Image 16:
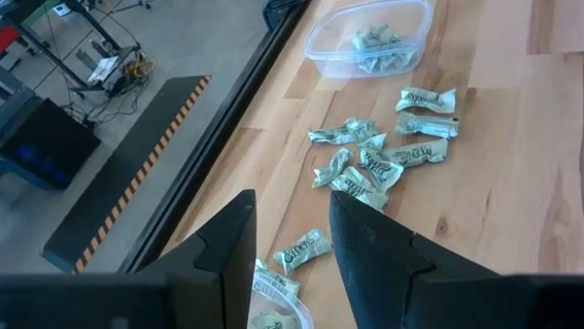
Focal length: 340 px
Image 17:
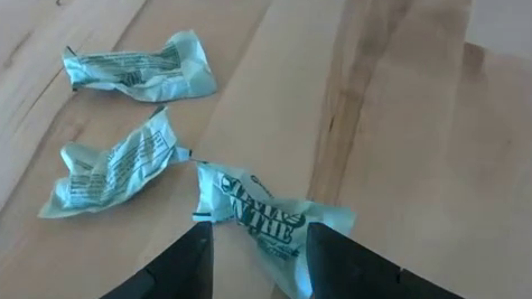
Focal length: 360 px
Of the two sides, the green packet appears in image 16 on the right.
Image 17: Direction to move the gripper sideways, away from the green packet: right.
